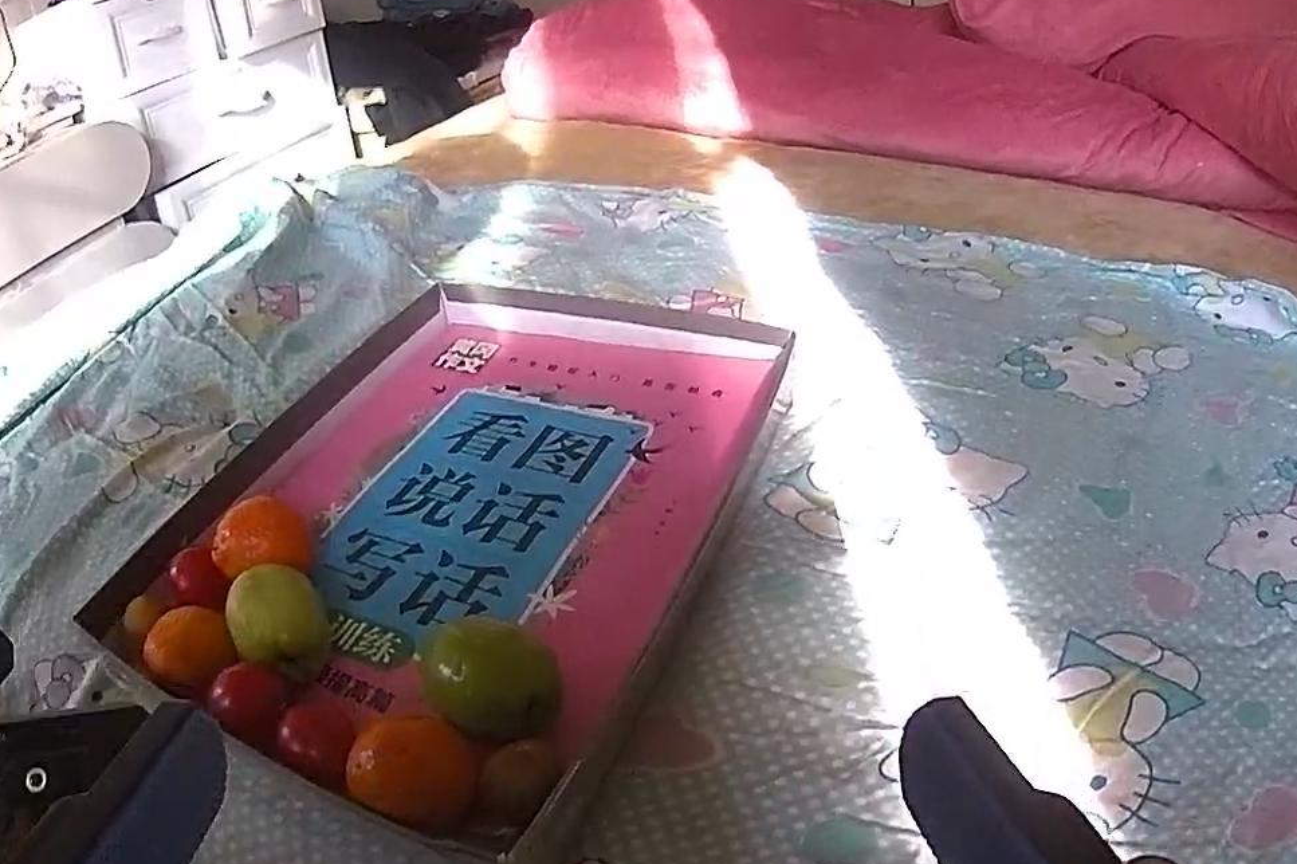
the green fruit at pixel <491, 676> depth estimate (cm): 25
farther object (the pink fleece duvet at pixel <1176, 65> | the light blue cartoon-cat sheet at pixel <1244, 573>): pink fleece duvet
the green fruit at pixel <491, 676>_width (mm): 45
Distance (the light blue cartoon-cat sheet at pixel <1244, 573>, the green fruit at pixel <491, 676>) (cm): 33
